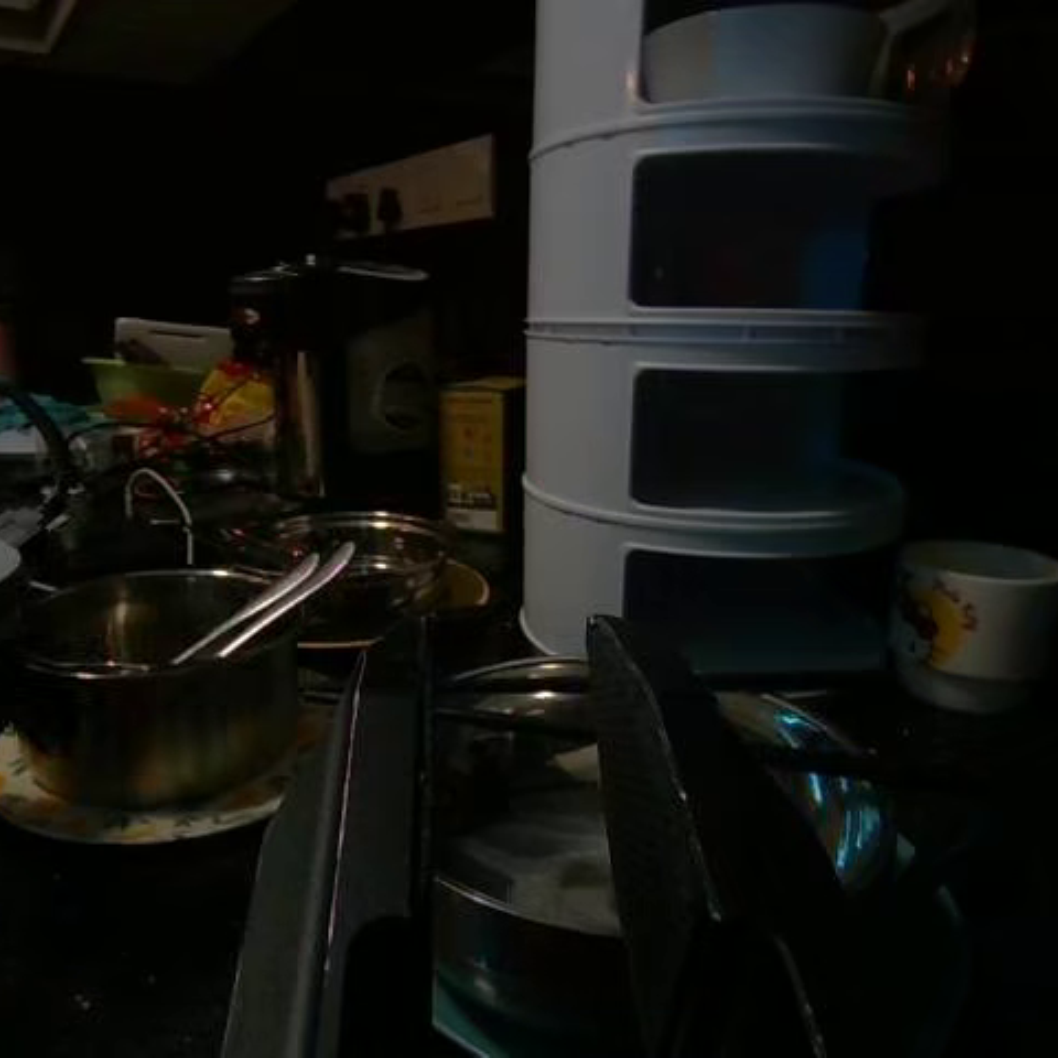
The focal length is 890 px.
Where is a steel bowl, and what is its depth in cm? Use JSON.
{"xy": [162, 732], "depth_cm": 39.6}
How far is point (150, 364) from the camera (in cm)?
135.8
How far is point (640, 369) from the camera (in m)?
0.479
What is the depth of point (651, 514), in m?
0.490
